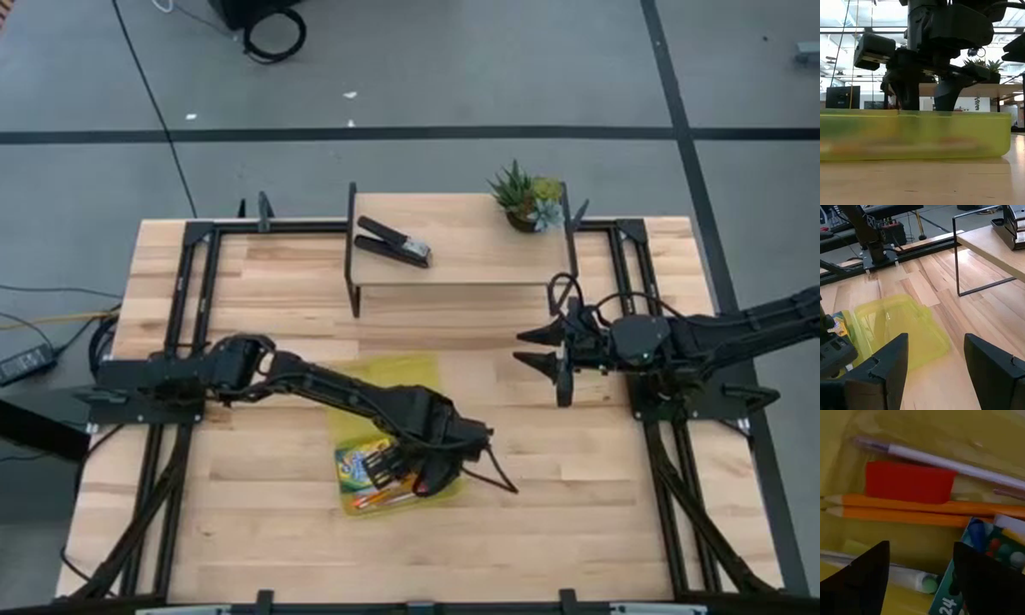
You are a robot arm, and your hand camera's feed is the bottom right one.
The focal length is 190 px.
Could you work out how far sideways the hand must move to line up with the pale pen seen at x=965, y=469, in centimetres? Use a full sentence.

Laterally, the pale pen seen at x=965, y=469 lies away from the gripper tips by 2.3 centimetres to the right.

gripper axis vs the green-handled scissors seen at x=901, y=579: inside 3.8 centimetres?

Yes.

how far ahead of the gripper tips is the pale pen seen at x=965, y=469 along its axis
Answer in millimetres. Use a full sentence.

The forward distance from the fingertips along the gripper's pointing direction to the pale pen seen at x=965, y=469 is 14 millimetres.

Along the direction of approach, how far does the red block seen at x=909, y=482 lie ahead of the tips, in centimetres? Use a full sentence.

Looking down the gripper's axis, the fingertips are behind the red block seen at x=909, y=482 by 1.0 centimetres.

